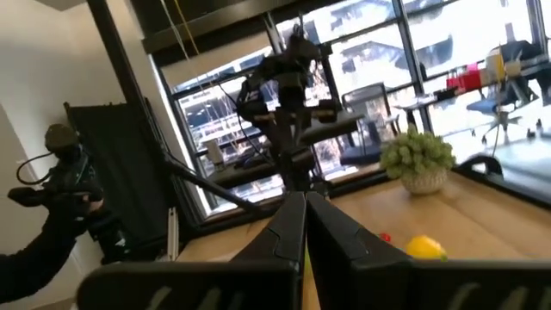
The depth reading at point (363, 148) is 3.02 metres.
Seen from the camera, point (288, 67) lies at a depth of 0.62 metres.
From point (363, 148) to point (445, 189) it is 2.46 metres.
